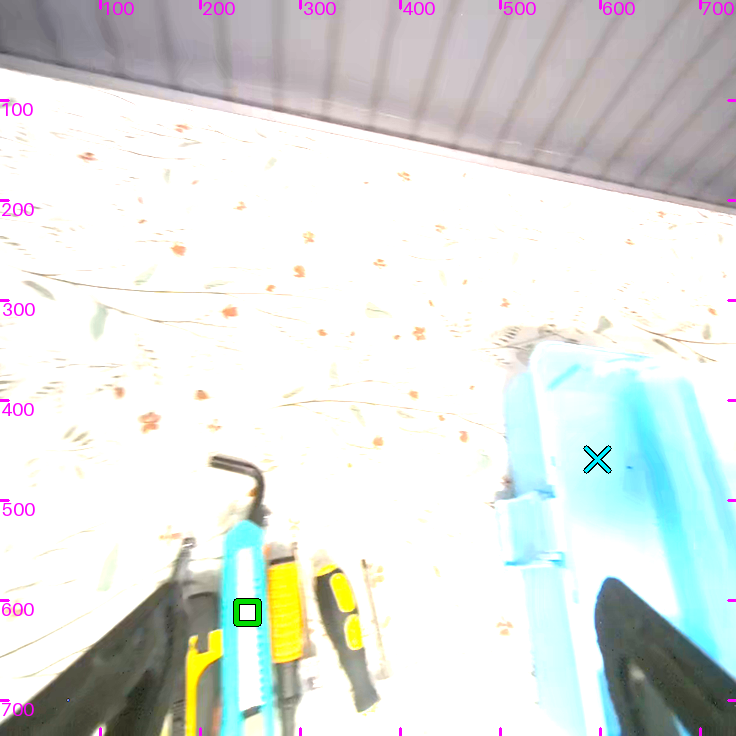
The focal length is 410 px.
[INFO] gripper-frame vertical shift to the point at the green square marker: down 16.0 centimetres
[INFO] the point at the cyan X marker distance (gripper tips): 35.2 centimetres
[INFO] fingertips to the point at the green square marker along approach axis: 11.0 centimetres
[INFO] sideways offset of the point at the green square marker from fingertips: left 8.9 centimetres
